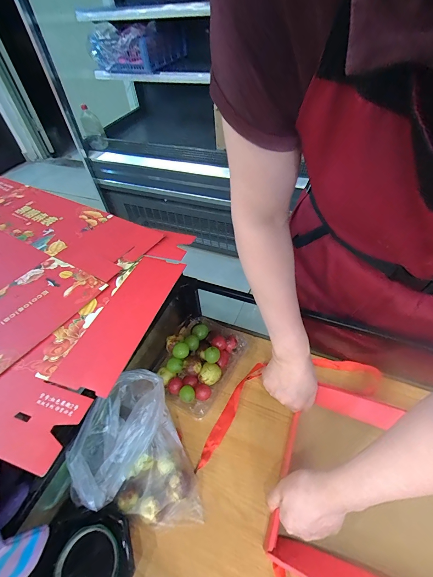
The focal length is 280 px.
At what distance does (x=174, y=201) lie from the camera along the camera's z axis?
1693 mm

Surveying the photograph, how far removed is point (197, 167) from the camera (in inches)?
65.12

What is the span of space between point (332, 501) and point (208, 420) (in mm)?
237

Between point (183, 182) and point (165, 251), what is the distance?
111.0 centimetres

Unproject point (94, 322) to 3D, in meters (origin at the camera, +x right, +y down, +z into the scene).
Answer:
(-0.169, 0.047, 0.393)

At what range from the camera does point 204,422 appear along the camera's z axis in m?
0.511

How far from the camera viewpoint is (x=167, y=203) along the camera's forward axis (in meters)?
1.718

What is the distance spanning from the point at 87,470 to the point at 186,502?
0.519 feet

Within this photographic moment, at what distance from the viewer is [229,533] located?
40.8 cm

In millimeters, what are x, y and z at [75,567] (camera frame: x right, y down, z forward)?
(-192, 380, 385)

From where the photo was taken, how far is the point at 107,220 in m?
0.575

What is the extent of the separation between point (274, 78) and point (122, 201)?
5.695 ft

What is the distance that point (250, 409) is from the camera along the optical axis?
0.518m

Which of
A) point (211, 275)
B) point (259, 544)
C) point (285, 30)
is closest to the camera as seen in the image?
point (285, 30)

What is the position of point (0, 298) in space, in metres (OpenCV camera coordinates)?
(-0.327, 0.016, 0.428)

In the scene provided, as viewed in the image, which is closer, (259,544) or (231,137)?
(231,137)

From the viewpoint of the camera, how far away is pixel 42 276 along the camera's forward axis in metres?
0.463

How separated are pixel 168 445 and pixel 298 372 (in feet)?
0.777

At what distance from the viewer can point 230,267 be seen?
1.846 metres

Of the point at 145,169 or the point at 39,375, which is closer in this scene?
the point at 39,375

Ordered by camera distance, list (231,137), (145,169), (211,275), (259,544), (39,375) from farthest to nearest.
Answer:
(211,275)
(145,169)
(259,544)
(39,375)
(231,137)

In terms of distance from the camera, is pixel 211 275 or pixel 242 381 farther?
pixel 211 275

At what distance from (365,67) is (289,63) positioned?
0.079 meters
